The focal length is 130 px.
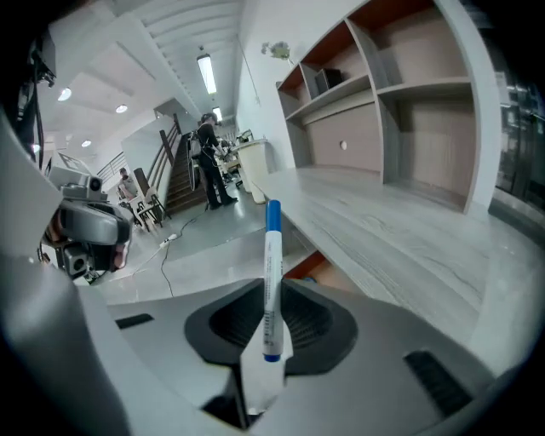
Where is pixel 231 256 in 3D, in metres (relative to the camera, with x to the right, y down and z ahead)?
(-0.309, 0.303, 0.943)

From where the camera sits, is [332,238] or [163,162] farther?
[163,162]

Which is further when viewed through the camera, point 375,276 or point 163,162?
point 163,162

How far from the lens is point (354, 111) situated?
31.7 cm

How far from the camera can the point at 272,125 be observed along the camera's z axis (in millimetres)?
1064

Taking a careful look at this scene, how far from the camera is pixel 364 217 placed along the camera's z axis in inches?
6.96

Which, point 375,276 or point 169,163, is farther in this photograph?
point 169,163

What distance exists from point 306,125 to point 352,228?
663mm

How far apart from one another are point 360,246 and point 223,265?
101.5 centimetres

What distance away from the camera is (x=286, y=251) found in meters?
0.926

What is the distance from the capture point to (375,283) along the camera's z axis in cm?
9.3

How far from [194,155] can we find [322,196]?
1401 millimetres

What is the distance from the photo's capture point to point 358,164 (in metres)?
0.417

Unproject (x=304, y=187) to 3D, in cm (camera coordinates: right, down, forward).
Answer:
(9.7, -8.7, 36.1)

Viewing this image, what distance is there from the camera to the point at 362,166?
1.330 feet

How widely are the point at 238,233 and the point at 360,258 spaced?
0.893 meters

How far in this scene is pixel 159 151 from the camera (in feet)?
7.250

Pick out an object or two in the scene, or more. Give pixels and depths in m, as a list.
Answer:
- blue cap (273, 216): 0.120 m
